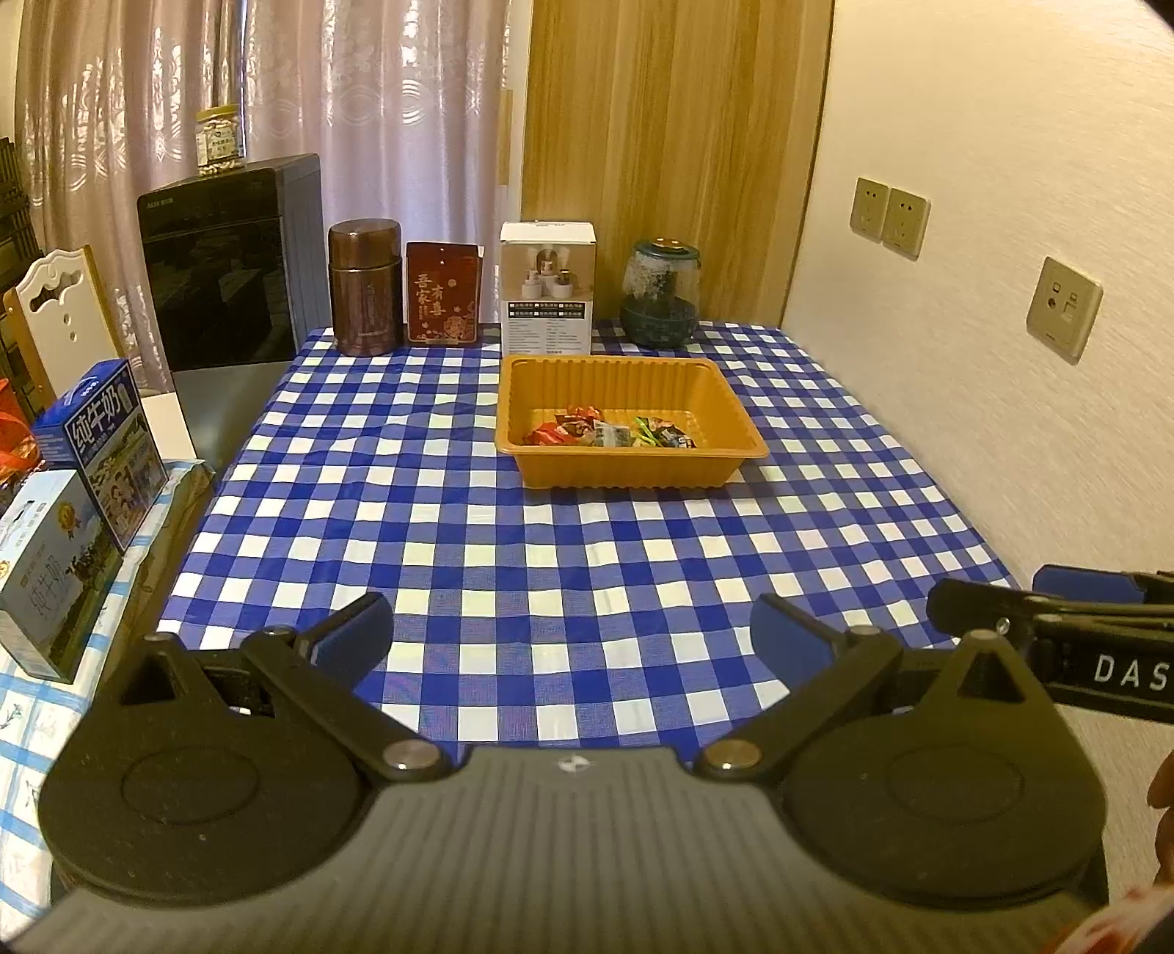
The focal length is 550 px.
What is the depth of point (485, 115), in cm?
137.6
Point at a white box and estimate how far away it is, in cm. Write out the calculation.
Pixel: (544, 312)
Endpoints: (500, 287), (593, 289)
Span in the image = √((593 − 500)² + (289 − 287)²) = 93 px
True span ≈ 13.4 cm
Depth = focal length × true span ÷ span in the image = 550 × 13.4 ÷ 93 = 79.2 cm
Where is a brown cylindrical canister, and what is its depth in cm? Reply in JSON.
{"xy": [365, 246], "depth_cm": 70.4}
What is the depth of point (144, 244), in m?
0.748
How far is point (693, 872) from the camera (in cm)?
4.1
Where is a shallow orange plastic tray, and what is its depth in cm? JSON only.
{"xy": [687, 392], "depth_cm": 70.6}
